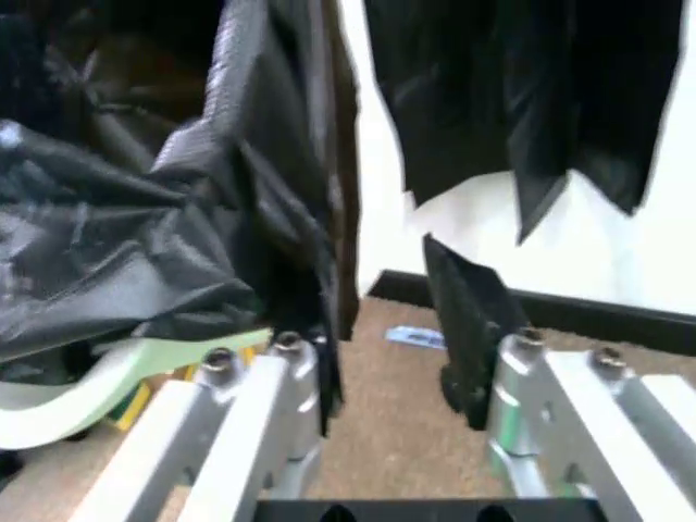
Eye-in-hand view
(1) Could you estimate how far pixel (597,92) is from the camera? In mm, please. No need to be exact. Digits only.
Solution: 322
(2) Could you estimate how far pixel (417,270) is from the camera? In mm, please. No need to be exact. Digits only.
Solution: 600
(3) Could you estimate how far pixel (618,85) is from the camera? In mm, please. No need to be exact. Digits only.
Solution: 303
(4) Could you estimate how far pixel (576,42) is from the camera? In mm, please. No need to be exact. Digits only.
Solution: 314
